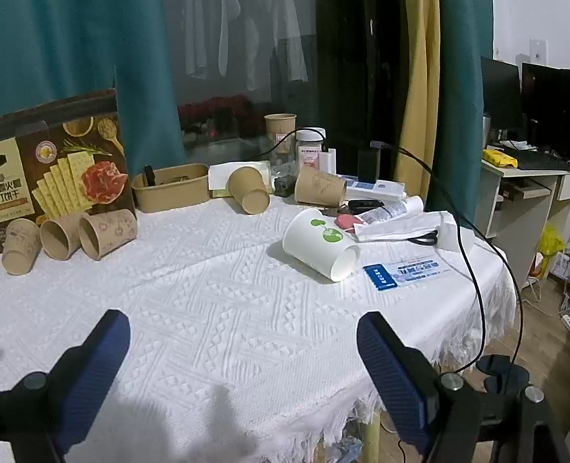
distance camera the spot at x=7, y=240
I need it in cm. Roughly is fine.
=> I'd say 40 centimeters.
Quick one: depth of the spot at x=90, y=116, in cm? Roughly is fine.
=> Roughly 47 centimeters.
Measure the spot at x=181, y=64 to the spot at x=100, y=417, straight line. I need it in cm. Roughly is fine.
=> I'd say 119 centimeters.
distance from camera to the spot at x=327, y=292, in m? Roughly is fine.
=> Estimated at 0.39 meters.
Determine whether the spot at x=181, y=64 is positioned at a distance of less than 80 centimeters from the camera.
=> no
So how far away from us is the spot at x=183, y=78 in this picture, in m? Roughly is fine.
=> 1.10 meters or so.
